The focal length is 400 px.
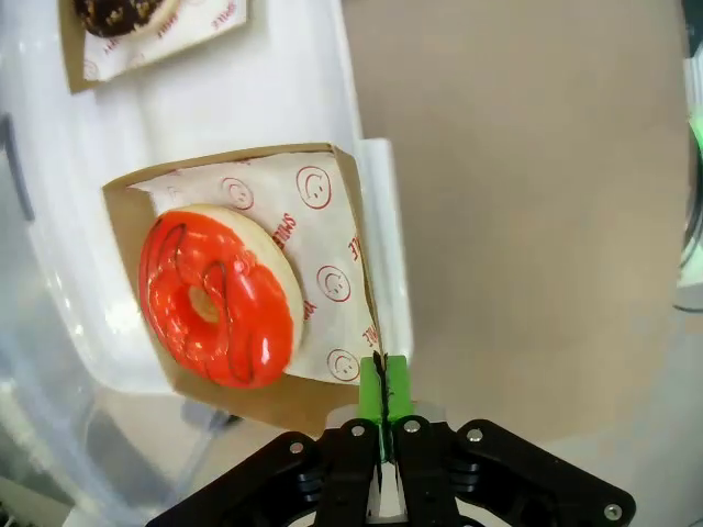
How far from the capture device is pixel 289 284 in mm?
164

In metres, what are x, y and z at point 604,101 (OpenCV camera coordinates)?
(0.174, -0.114, 0.217)

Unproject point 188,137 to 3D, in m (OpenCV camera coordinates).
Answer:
(-0.109, -0.088, 0.244)

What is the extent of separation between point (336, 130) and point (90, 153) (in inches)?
7.63

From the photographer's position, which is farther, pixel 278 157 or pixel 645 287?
pixel 645 287

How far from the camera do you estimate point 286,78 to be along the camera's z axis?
22.3cm

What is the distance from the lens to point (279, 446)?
0.323 feet

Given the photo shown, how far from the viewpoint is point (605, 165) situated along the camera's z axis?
23.5 centimetres

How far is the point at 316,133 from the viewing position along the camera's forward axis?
0.236 m

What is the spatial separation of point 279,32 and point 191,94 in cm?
7.1

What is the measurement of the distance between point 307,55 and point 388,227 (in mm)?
117

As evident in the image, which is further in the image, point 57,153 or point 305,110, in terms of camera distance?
point 57,153

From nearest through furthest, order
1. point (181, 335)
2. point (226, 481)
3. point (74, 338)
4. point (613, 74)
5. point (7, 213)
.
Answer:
point (226, 481), point (181, 335), point (613, 74), point (7, 213), point (74, 338)

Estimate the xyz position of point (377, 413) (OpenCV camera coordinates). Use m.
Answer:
(0.008, 0.045, 0.118)

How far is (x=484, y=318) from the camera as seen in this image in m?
0.291

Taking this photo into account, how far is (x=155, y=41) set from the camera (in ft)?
0.700

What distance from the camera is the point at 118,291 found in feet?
0.987

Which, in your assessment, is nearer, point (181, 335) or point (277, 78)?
point (181, 335)

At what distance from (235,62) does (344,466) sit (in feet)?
0.763

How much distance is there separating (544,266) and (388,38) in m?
0.191

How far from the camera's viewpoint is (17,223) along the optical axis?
0.834 ft

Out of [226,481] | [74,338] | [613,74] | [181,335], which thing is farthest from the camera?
[74,338]

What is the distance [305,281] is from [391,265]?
93 millimetres
